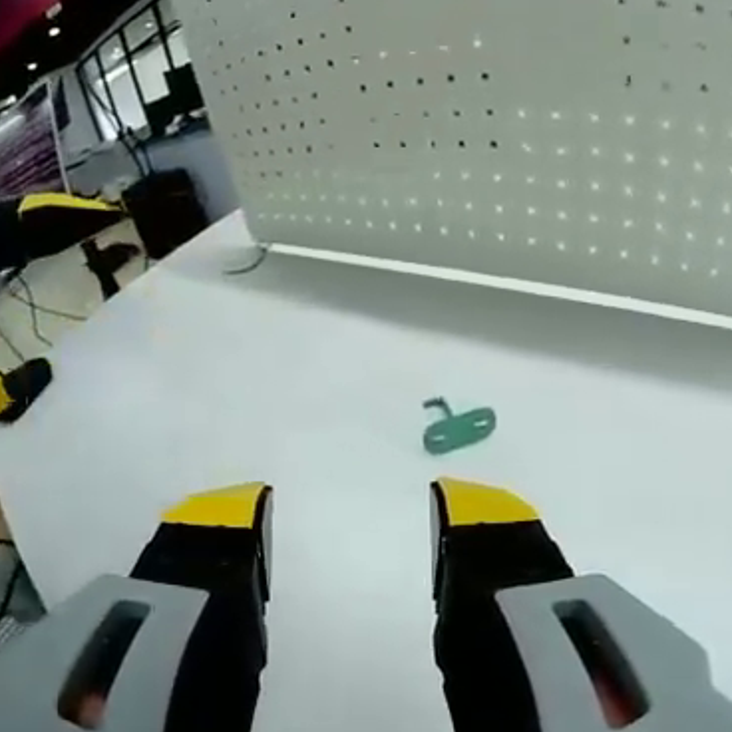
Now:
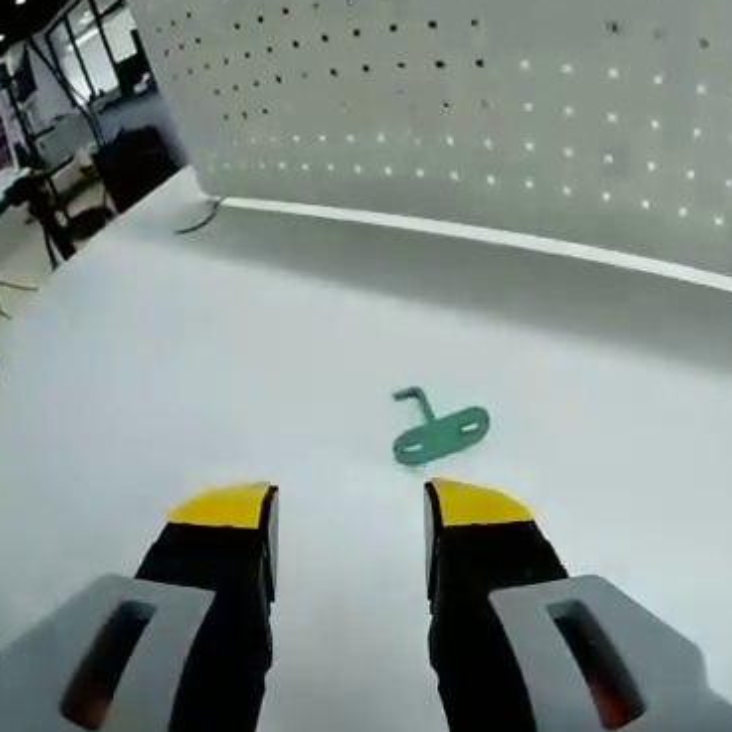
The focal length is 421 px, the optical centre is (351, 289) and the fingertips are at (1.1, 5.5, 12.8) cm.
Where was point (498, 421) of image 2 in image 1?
[504, 425]
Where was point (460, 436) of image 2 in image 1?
[473, 430]
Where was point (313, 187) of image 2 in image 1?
[353, 239]
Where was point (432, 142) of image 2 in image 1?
[454, 206]
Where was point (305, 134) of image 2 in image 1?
[348, 194]
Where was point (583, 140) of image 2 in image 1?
[578, 205]
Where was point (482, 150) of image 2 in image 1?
[494, 213]
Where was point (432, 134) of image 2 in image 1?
[454, 199]
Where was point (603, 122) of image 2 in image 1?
[592, 191]
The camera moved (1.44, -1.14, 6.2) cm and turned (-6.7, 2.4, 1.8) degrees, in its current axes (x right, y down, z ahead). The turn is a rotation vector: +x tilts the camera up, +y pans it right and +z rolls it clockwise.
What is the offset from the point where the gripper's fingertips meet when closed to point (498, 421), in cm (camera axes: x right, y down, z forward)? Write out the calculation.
In image 1: (504, 425)
Lens distortion: noticeable, but triangulation still works here
Corrected for the turn = (504, 425) rotated by (6.7, -2.4, -1.8) degrees = (483, 367)
Parallax in y = 367 - 421 = -54 px
Pixels from centre = 367 - 289 = 78 px
Depth = (focal length × move down - pixels from centre × move ahead) / parallax = (421 × (-1.14) - 78 × 6.2) / (-54) = (-479.94 - 483.6) / (-54) = -963.54 / (-54) = 17.8 cm
Right of the camera ≈ 6.7 cm
Down from the camera ≈ 6.1 cm
Offset = (right, down, depth) - fingertips = (6.7, 6.1, 17.8) - (1.1, 5.5, 12.8) = (5.6, 0.6, 5.0) cm
Is that point where the fingertips would close? no
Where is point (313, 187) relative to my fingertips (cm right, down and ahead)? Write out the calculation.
In image 1: (353, 239)
Lens distortion: small
Corrected for the turn = (353, 239) rotated by (6.7, -2.4, -1.8) degrees = (333, 188)
Parallax in x = 333 - 313 = 20 px
Pixels from centre = 333 - 351 = -18 px
Depth = (focal length × move right - pixels from centre × move ahead) / parallax = (421 × 1.44 - (-18) × 6.2) / 20 = (606.24 - (-111.6)) / 20 = 717.84 / 20 = 35.9 cm
Right of the camera = (x - centre x) × depth / focal length = (313 - 351) × 35.9 / 421 = -3.2 cm
Down from the camera = (y - centre y) × depth / focal length = (187 - 289) × 35.9 / 421 = -8.7 cm
Offset = (right, down, depth) - fingertips = (-3.2, -8.7, 35.9) - (1.1, 5.5, 12.8) = (-4.3, -14.2, 23.1) cm
Is that point where the fingertips would close? no
